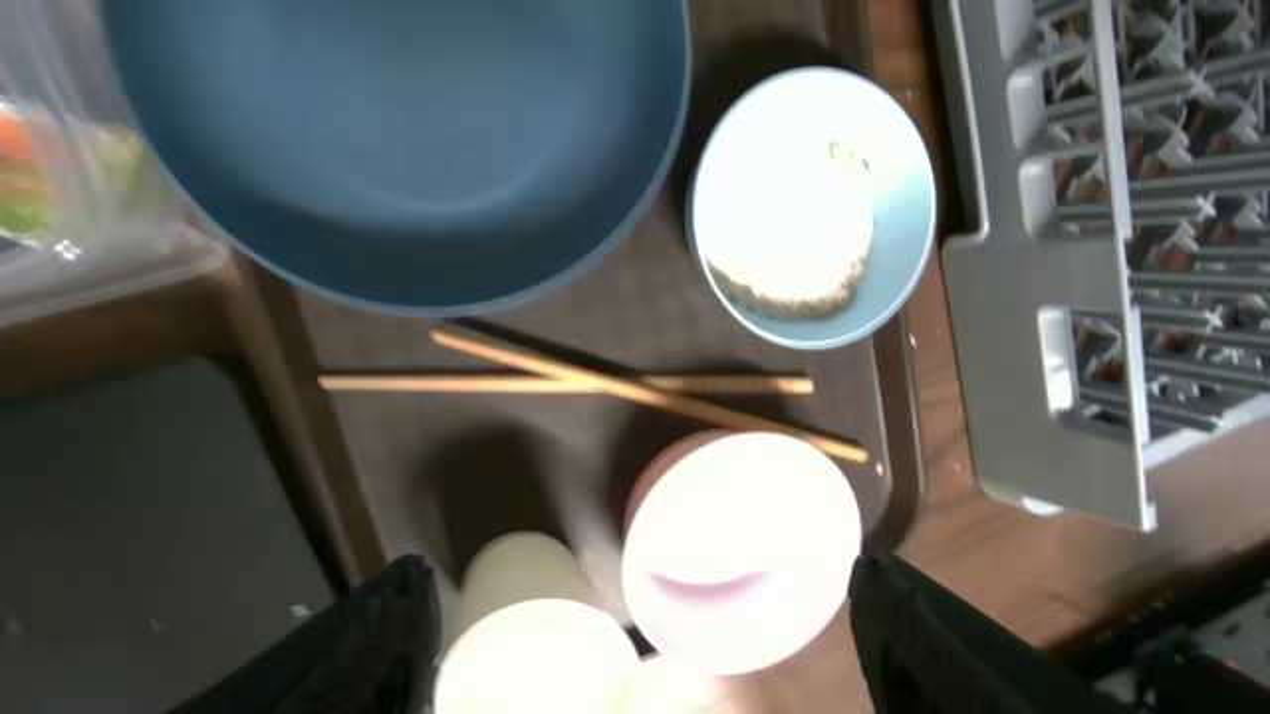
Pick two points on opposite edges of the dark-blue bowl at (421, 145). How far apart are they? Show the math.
Actual size ≈ 18.2 cm
Edges: (161, 157), (671, 157)
Size in the image = 671 - 161 = 510 px
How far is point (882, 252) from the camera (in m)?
0.321
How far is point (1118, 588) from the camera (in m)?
0.446
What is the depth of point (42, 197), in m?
0.238
